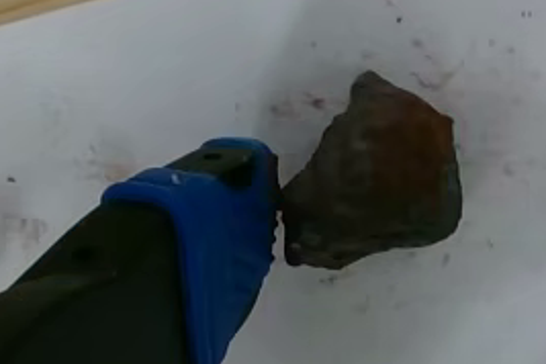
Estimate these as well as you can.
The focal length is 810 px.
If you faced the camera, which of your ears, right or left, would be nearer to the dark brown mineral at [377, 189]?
Left.

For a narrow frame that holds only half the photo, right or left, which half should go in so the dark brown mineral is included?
Right.

